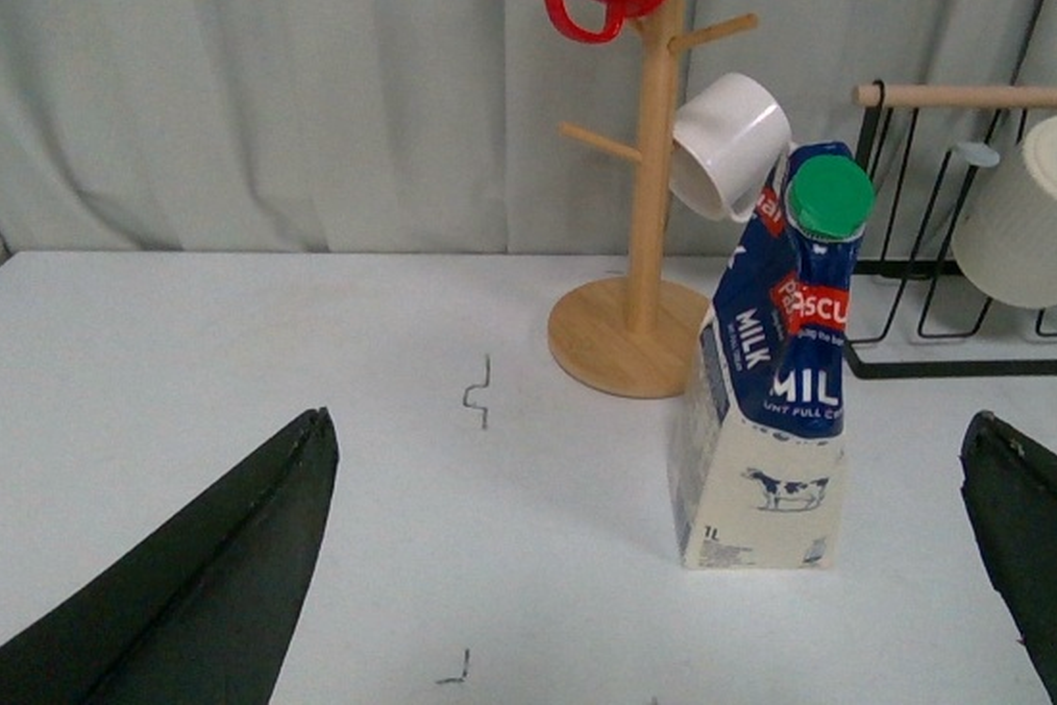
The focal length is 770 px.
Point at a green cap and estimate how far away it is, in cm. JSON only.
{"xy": [831, 191], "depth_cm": 28.3}
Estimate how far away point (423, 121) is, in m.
0.545
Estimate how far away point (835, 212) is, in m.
0.279
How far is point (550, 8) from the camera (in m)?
0.374
